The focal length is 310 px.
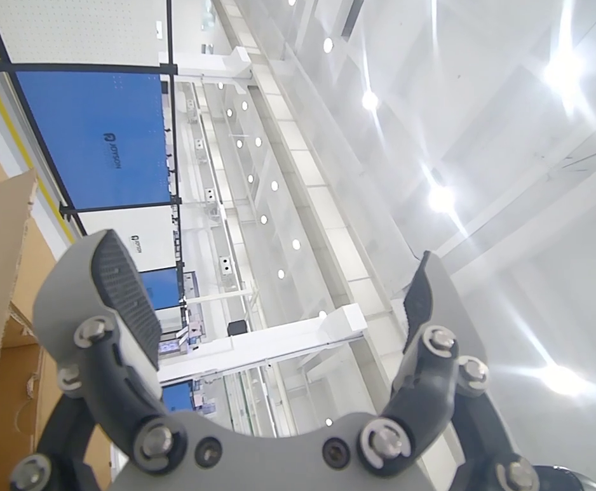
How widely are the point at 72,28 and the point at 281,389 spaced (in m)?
7.319

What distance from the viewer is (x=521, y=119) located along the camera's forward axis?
12.129 ft

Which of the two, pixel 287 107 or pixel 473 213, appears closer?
pixel 473 213

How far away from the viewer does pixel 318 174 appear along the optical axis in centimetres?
686.1

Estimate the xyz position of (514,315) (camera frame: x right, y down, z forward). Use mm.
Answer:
(2838, 921, 4119)

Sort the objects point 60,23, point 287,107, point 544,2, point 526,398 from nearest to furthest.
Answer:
point 60,23, point 544,2, point 526,398, point 287,107

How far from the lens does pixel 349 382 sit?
638.2cm

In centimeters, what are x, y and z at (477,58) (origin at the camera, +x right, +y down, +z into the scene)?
(234.0, -244.5, 394.7)

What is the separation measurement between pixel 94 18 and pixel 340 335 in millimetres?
5493

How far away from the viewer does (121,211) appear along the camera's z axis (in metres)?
2.966

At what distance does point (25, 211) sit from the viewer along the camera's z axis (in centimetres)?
21.8

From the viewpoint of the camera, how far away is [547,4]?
314.6cm

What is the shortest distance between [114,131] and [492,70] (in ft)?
14.471

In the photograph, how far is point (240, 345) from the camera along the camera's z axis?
5.820 metres

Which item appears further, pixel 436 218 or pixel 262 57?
pixel 262 57

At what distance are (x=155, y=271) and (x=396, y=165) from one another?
426.6cm

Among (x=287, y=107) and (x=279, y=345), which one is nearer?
(x=279, y=345)

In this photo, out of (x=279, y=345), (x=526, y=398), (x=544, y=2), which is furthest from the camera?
(x=279, y=345)

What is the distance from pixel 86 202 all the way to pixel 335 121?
5147mm

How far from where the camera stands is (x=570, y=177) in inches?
135.27

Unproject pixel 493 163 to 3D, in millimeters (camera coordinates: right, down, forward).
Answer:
(2556, -1075, 4086)

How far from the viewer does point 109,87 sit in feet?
6.515

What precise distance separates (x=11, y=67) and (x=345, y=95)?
5.509 metres
